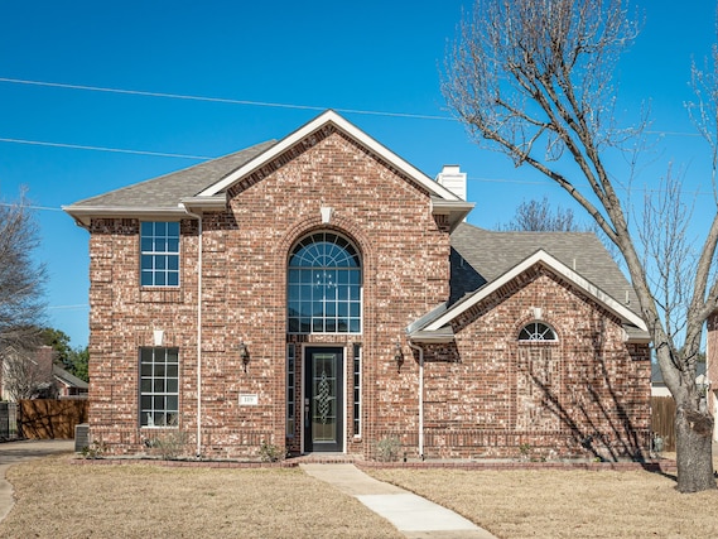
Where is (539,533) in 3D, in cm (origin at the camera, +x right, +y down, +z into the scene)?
(228, 333, 1179)

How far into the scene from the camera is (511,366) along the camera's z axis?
70.7ft

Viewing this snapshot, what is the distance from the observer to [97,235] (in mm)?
22255

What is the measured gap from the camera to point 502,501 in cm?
1467

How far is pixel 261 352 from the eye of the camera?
21.7 metres

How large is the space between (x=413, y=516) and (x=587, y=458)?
30.9ft

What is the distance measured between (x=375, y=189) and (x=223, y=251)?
3852 millimetres

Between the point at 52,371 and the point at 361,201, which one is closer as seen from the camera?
the point at 361,201

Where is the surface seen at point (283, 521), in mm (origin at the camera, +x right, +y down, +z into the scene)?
(-1024, 3416, 12674)

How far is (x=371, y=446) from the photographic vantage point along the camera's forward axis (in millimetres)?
21170

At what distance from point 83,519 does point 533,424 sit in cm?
1165

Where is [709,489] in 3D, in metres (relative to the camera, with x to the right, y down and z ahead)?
(6.01, 3.76, 15.94)

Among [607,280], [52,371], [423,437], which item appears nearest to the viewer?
[423,437]

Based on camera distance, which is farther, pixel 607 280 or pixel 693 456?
pixel 607 280

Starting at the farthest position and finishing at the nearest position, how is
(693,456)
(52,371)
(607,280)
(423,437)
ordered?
1. (52,371)
2. (607,280)
3. (423,437)
4. (693,456)

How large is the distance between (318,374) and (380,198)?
445 cm

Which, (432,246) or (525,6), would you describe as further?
(432,246)

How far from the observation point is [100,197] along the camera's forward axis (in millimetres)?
22552

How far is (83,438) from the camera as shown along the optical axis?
2240 centimetres

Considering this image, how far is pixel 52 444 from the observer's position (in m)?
32.5

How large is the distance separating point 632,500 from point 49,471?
39.0ft

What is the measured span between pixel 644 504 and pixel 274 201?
11.2 metres

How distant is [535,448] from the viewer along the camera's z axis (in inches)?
843
